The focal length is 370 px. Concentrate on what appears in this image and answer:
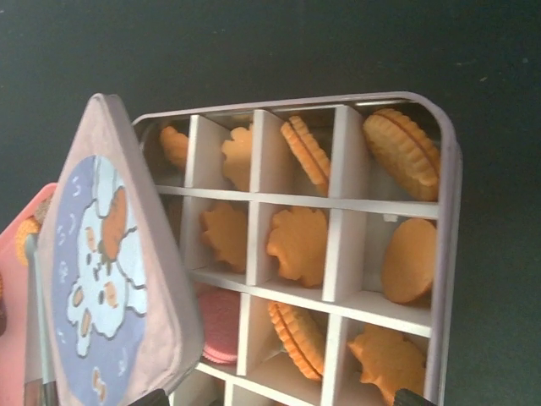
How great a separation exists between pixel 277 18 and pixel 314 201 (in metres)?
0.141

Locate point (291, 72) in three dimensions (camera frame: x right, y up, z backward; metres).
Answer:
(0.013, 0.082, -0.231)

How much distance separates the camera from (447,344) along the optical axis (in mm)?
175

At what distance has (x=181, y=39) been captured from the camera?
28.1cm

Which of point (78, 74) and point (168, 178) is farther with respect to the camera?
point (78, 74)

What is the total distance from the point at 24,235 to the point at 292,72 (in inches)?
12.14

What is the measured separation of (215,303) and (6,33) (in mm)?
437

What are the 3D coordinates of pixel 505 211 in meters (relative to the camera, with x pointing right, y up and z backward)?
(0.110, -0.004, -0.168)

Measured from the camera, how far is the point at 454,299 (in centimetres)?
17.7

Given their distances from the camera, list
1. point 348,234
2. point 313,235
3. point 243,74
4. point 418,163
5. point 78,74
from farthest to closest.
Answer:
point 78,74, point 243,74, point 313,235, point 348,234, point 418,163

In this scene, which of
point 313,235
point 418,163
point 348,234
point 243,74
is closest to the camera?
point 418,163

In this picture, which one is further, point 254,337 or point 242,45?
point 242,45

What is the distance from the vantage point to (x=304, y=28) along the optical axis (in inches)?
8.96

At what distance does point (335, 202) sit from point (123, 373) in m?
0.128

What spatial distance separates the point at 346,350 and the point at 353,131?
9.9 cm

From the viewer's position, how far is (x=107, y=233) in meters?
0.191

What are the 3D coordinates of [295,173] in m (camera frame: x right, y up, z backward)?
(0.015, 0.017, -0.215)

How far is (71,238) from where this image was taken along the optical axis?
23.5 cm

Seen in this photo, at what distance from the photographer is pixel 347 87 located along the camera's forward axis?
211 mm

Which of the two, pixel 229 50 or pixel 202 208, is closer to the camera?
pixel 202 208

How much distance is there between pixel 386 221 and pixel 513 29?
0.108 meters

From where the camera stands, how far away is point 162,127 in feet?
0.766

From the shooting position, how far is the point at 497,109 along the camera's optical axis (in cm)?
17.2
